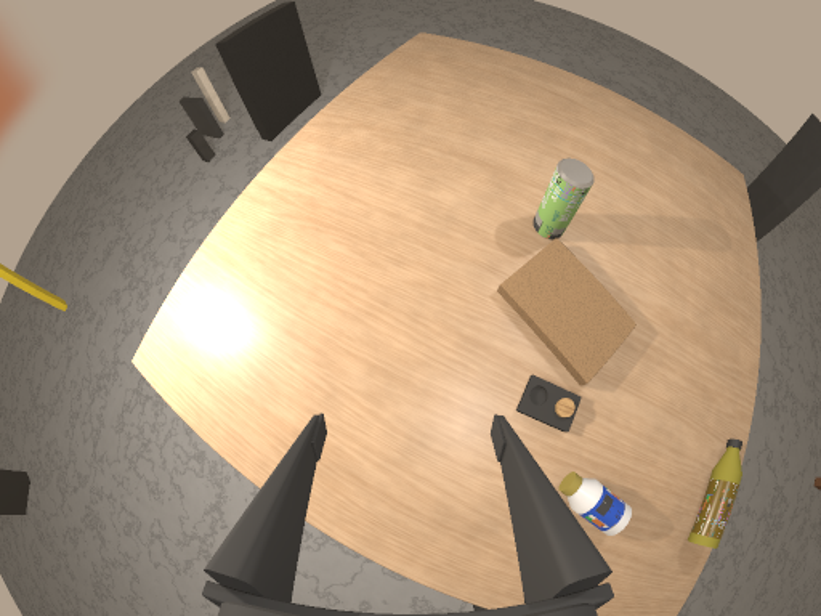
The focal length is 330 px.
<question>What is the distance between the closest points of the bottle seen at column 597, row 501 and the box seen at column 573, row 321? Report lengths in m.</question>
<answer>0.114 meters</answer>
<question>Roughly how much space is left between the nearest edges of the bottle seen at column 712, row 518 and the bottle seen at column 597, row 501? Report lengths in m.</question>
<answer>0.161 meters</answer>
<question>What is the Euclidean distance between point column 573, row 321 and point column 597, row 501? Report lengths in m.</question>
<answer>0.236 meters</answer>
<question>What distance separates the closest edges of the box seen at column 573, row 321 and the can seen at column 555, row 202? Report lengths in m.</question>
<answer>0.008 meters</answer>
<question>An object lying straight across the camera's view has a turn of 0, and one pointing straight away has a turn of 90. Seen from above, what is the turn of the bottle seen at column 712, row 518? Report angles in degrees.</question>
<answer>63°</answer>
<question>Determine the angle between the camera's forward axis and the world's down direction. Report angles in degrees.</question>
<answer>20°</answer>
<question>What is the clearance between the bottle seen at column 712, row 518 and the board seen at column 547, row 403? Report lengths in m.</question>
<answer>0.289 meters</answer>
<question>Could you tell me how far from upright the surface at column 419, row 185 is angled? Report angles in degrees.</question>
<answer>90°</answer>
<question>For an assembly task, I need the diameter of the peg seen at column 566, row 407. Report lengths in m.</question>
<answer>0.025 meters</answer>
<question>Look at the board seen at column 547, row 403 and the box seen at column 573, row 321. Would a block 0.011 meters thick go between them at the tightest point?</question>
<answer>Yes</answer>
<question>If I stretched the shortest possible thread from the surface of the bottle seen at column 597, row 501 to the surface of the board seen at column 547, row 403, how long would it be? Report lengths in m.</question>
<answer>0.052 meters</answer>
